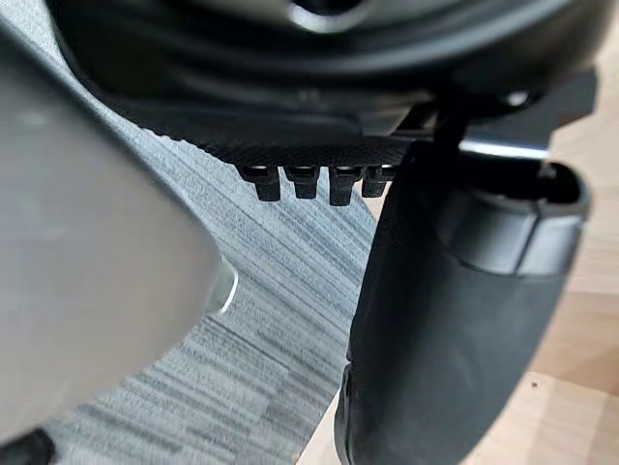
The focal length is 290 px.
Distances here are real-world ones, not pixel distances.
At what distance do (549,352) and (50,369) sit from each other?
2.264 ft

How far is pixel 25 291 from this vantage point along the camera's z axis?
0.215 ft

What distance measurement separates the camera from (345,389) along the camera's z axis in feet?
0.253

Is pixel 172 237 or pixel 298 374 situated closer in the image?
pixel 172 237

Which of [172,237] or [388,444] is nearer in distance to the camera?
[388,444]

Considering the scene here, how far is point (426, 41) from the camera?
1.58 inches

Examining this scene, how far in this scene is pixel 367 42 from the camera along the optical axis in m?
0.041

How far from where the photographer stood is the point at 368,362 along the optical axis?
6.3 centimetres

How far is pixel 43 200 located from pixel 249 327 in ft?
1.581

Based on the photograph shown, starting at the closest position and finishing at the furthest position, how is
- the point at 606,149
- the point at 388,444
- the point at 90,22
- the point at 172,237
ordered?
the point at 90,22
the point at 388,444
the point at 172,237
the point at 606,149

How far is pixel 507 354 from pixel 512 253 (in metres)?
0.018

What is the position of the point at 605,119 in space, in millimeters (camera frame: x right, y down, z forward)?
(247, -110, 247)

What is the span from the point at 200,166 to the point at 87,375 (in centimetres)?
44.9

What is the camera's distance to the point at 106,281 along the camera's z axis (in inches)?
3.28

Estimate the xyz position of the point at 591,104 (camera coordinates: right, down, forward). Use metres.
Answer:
(0.045, -0.024, 0.047)

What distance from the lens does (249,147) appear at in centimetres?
8.0

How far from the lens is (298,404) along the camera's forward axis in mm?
554

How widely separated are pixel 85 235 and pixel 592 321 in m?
0.552

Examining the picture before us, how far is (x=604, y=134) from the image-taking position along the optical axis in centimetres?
25.5

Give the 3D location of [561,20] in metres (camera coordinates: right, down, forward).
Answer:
(0.033, -0.031, 0.039)

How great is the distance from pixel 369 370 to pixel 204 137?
0.063 m

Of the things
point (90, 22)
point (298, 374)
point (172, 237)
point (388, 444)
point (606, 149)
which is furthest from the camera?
point (298, 374)
